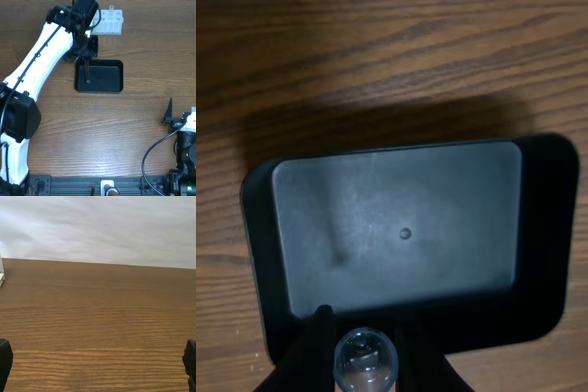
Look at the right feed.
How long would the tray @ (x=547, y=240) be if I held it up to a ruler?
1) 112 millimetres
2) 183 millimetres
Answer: 2
